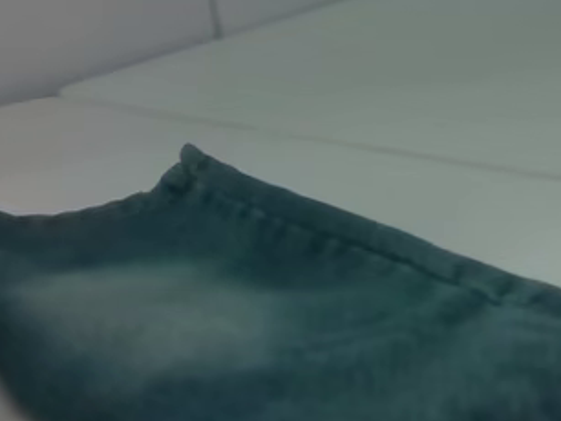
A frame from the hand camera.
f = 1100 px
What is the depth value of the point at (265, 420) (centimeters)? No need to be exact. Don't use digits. Thirty-five centimetres.
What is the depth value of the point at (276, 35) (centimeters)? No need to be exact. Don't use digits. One hundred nine centimetres.
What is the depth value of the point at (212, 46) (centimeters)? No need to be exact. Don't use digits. One hundred seven centimetres.
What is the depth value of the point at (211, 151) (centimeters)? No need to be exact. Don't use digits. Seventy-three centimetres.
